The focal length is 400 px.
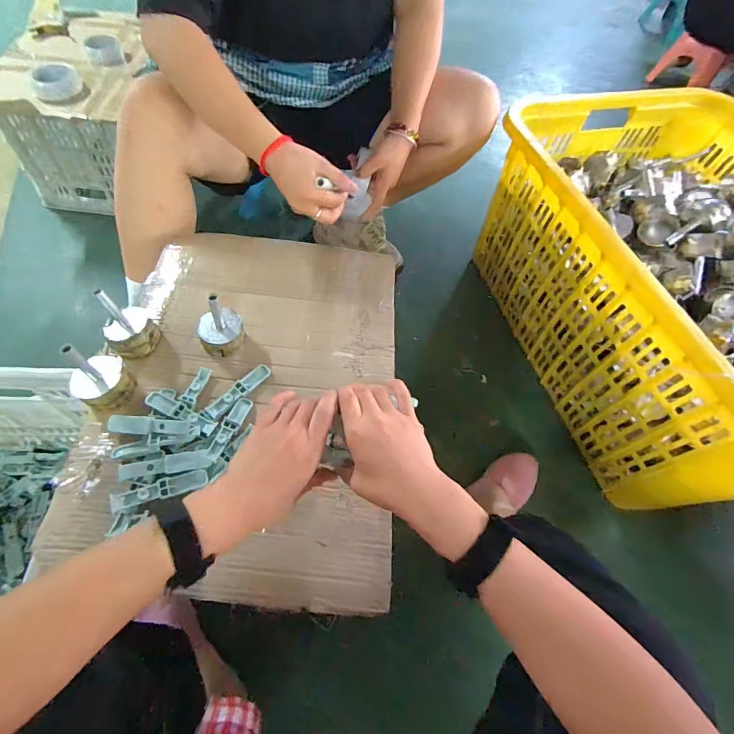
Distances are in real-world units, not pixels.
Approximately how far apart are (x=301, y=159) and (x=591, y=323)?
597 millimetres

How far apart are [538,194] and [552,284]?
0.184 metres

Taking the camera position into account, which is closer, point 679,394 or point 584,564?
point 584,564

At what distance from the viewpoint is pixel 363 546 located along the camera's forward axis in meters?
0.485

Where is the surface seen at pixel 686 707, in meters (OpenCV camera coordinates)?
(0.203, 0.216, 0.292)

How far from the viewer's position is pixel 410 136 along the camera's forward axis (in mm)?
716

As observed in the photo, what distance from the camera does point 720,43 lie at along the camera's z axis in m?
1.754

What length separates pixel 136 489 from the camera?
44.7 centimetres

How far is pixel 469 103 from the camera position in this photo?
75.2 cm

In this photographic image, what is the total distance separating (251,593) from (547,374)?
0.769 meters

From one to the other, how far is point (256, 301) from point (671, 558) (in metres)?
0.947

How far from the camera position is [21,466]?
709mm

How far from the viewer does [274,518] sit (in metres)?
0.363

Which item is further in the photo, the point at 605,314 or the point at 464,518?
the point at 605,314

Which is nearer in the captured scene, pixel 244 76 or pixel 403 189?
pixel 244 76

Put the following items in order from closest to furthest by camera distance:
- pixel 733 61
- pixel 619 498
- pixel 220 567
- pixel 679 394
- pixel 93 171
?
pixel 220 567 < pixel 679 394 < pixel 619 498 < pixel 93 171 < pixel 733 61

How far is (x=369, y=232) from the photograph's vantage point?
101.2cm

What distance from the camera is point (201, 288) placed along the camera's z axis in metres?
0.622

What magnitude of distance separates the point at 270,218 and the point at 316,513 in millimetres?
936

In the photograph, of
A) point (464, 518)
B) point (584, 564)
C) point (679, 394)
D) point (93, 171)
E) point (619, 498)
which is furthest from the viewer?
point (93, 171)

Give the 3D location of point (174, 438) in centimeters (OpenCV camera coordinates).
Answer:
(-23.5, 8.5, 48.7)

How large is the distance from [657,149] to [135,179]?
1.226 meters

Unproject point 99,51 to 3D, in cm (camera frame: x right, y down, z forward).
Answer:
(-68.4, -80.6, 92.7)
